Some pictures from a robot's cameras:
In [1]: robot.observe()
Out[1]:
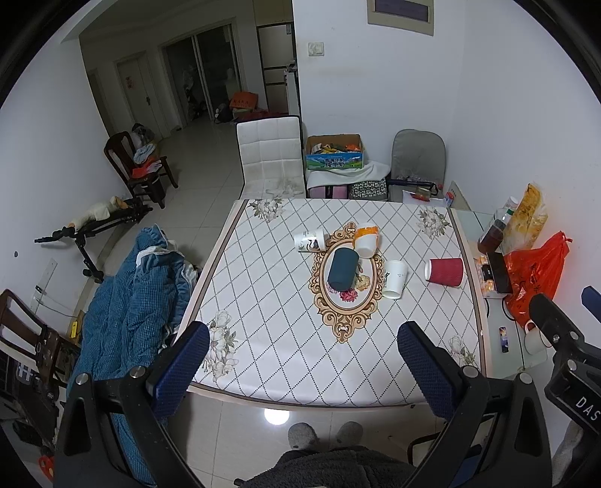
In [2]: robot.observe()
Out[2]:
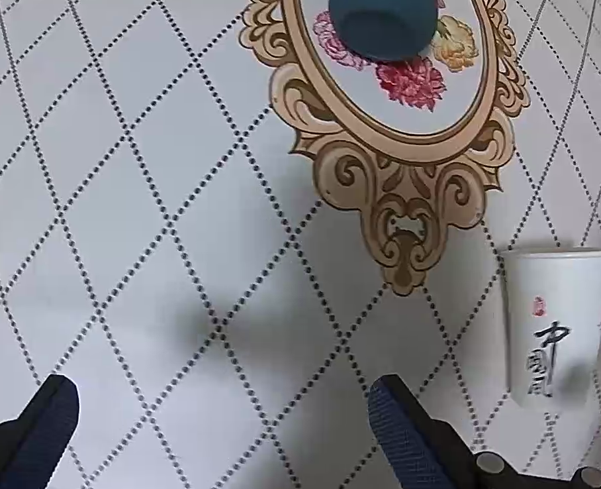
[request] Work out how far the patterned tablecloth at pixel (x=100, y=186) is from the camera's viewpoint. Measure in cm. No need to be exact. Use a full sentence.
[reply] The patterned tablecloth at pixel (x=100, y=186) appears at a camera distance of 21 centimeters.
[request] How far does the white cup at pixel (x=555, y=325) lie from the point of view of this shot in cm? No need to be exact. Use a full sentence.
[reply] In camera coordinates, the white cup at pixel (x=555, y=325) has a depth of 18 centimeters.
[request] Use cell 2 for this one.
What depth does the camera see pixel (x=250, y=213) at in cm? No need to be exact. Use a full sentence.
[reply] The range from the camera to pixel (x=250, y=213) is 22 centimeters.
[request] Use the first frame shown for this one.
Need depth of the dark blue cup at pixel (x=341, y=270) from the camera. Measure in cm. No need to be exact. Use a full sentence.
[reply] In camera coordinates, the dark blue cup at pixel (x=341, y=270) has a depth of 60 centimeters.
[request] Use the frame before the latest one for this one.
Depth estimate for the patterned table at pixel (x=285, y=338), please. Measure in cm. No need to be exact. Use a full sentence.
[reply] Measured from the camera, the patterned table at pixel (x=285, y=338) is 55 centimeters away.
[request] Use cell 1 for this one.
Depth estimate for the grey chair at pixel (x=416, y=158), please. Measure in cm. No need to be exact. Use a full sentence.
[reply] The grey chair at pixel (x=416, y=158) sits 128 centimeters from the camera.
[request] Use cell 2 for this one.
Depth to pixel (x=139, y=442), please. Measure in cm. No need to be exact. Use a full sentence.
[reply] From where the picture was taken, pixel (x=139, y=442) is about 19 centimeters away.
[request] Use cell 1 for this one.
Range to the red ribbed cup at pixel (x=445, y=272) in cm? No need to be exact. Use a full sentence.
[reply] Measured from the camera, the red ribbed cup at pixel (x=445, y=272) is 56 centimeters away.
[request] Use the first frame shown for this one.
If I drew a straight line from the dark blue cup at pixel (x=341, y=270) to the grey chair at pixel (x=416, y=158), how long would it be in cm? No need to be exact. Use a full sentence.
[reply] Going straight from the dark blue cup at pixel (x=341, y=270) to the grey chair at pixel (x=416, y=158) covers 115 centimeters.
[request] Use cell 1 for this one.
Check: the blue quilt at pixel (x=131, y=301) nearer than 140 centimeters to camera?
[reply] yes
